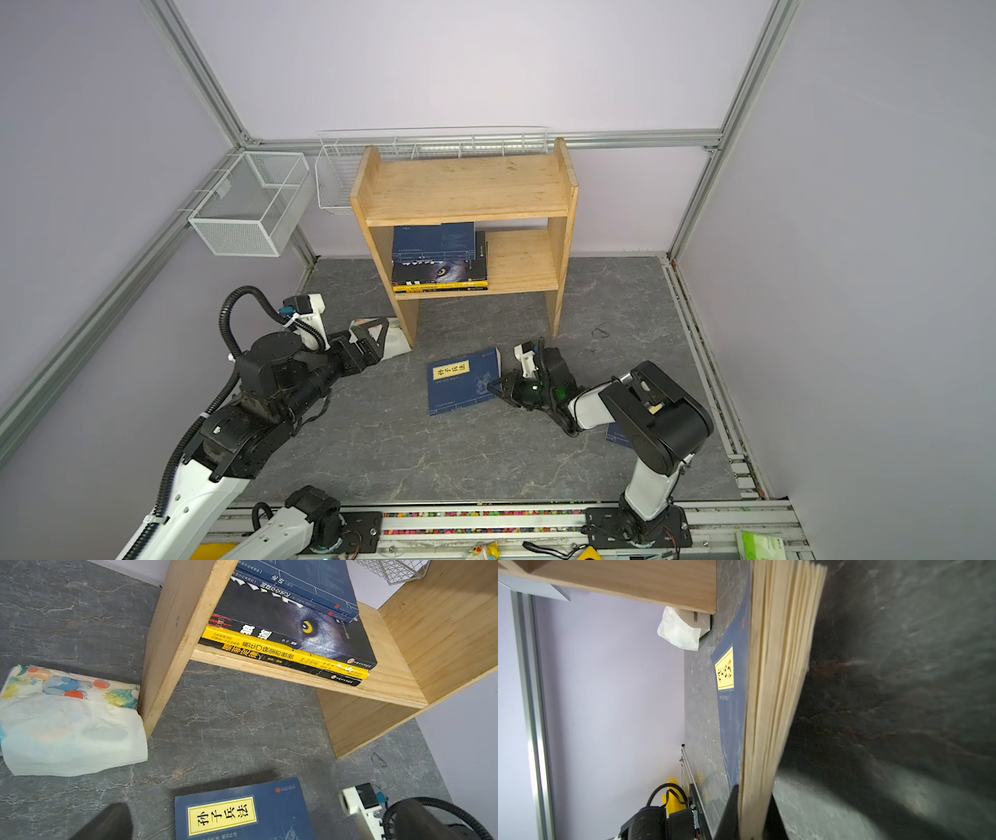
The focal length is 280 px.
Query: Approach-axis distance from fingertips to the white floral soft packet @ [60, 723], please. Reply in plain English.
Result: The along-axis distance from the fingertips to the white floral soft packet @ [60, 723] works out to 183 mm.
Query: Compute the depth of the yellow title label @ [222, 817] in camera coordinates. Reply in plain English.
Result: The yellow title label @ [222, 817] is at a depth of 371 mm.
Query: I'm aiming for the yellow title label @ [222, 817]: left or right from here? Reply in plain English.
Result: Relative to my fingers, the yellow title label @ [222, 817] is on my left.
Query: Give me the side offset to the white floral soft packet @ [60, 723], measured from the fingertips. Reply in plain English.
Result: The left/right displacement of the white floral soft packet @ [60, 723] relative to the tool tip is 213 mm to the left.
